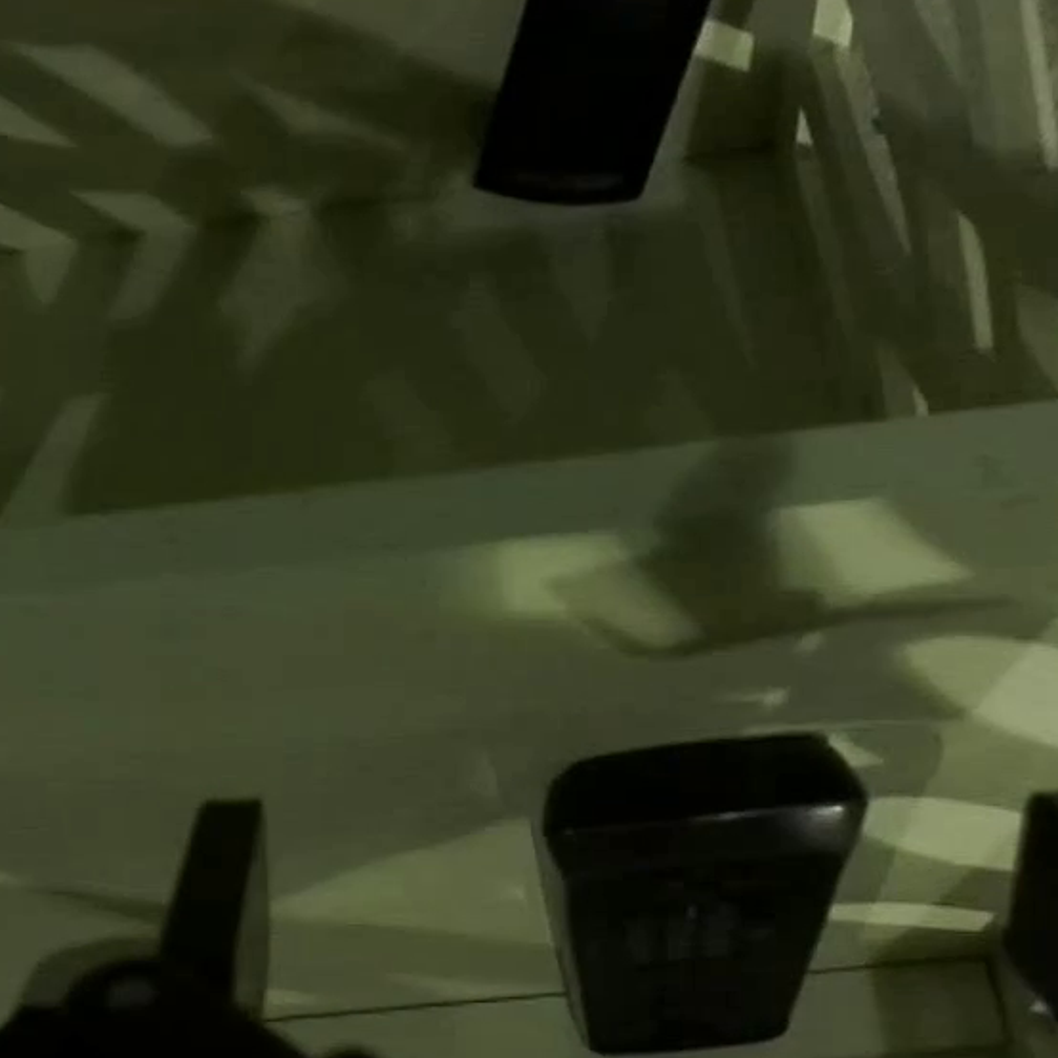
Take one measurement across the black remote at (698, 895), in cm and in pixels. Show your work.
Real span: about 5.2 cm
Edge pixels: (548, 914), (840, 878)
Span in pixels = sqrt((840 - 548)^2 + (914 - 878)^2) = 294 px
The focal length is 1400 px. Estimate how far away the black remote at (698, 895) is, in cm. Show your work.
Depth = focal length * real span / span in pixels = 1400 * 5.2 / 294 = 24.8 cm
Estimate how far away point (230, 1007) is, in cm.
11.4
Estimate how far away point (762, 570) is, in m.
0.190
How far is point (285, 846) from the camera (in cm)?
27.0
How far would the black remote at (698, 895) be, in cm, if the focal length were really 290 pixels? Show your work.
Depth = focal length * real span / span in pixels = 290 * 5.2 / 294 = 5.1 cm
